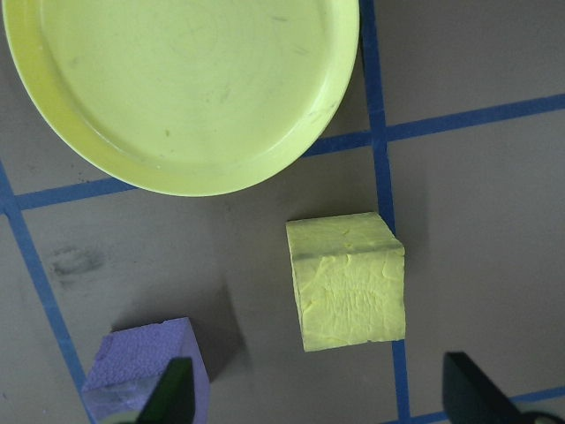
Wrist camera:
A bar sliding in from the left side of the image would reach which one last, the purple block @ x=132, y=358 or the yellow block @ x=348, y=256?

the yellow block

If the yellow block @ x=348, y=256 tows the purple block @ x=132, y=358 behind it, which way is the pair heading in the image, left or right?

right

